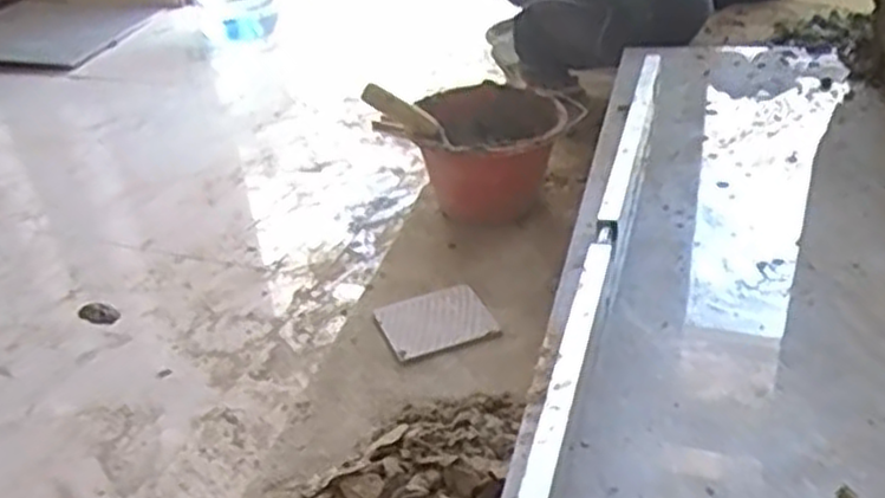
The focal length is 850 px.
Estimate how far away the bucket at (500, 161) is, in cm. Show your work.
Edges: (416, 139), (557, 139)
True size ≈ 22.4 cm
Apparent size = 557 − 416 = 141 px
Distance = focal length × true size ÷ apparent size = 850 × 22.4 ÷ 141 = 135.0 cm
